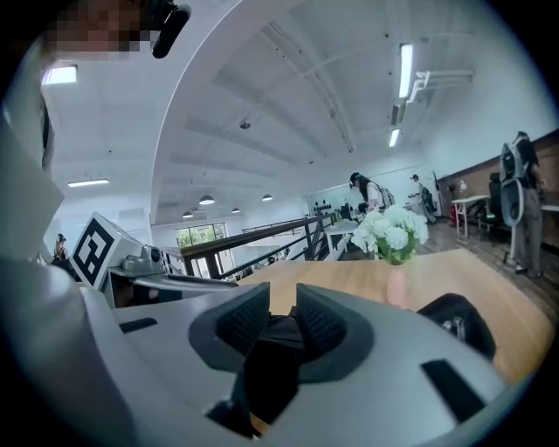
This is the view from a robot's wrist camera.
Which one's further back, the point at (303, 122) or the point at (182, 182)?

The point at (182, 182)

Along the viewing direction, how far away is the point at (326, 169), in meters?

5.46 m

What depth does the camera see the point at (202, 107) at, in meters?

2.01 m

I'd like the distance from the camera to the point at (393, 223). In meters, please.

0.23 m

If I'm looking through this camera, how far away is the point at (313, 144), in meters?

4.25 m

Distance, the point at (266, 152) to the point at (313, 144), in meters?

1.68 m

